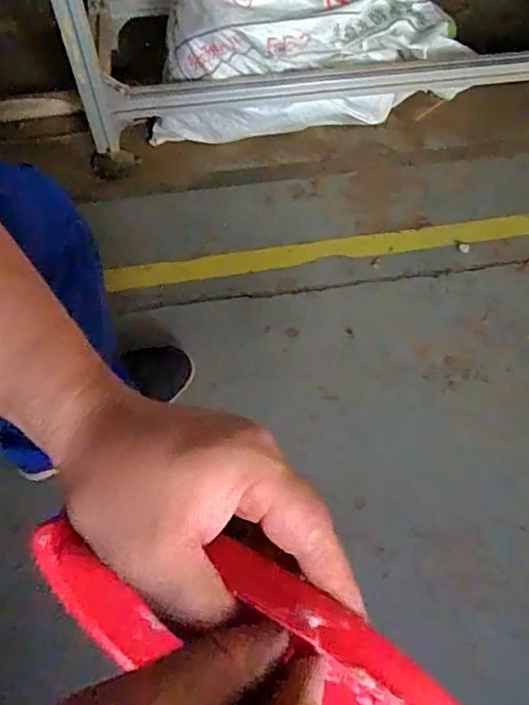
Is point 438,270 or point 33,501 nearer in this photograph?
point 33,501

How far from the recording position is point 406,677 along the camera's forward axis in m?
0.23

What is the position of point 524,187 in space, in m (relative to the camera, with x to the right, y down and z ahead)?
(0.477, -0.310, 0.977)

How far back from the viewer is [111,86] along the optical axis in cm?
85.0

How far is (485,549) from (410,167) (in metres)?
0.65

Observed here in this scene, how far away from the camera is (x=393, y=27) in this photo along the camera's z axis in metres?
0.84

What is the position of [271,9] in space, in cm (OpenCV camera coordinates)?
(1.2, -55.4, 81.3)

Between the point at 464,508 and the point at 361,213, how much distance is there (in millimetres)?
495

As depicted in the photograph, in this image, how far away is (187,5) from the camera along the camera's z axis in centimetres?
82.6

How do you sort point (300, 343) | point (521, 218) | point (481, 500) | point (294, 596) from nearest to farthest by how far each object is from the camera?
point (294, 596)
point (481, 500)
point (300, 343)
point (521, 218)

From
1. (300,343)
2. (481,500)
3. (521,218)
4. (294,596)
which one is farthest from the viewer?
(521,218)

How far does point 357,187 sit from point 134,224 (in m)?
0.41

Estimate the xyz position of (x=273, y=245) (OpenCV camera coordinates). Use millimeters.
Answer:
(17, -197, 954)

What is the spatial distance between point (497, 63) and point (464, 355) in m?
0.49

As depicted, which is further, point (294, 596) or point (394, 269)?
point (394, 269)

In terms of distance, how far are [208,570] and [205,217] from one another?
2.692ft

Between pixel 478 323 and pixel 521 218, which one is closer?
pixel 478 323

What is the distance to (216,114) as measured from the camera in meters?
0.94

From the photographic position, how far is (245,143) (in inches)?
40.54

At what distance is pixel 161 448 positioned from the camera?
23.8cm

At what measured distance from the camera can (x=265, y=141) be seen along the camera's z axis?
40.55 inches

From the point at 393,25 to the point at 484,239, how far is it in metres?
0.39

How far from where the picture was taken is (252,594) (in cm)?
24.1
